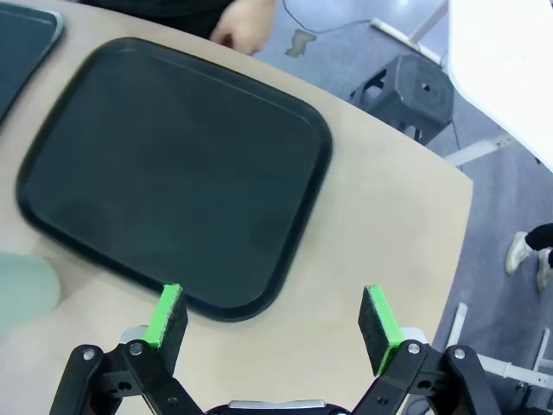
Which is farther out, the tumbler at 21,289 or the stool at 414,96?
the stool
